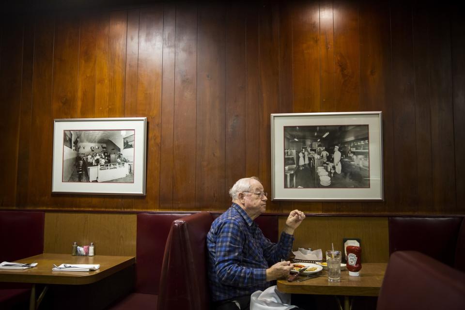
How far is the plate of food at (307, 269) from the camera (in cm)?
219.9
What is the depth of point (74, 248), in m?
2.939
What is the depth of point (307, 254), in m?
2.604
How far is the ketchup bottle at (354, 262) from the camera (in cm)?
211.3
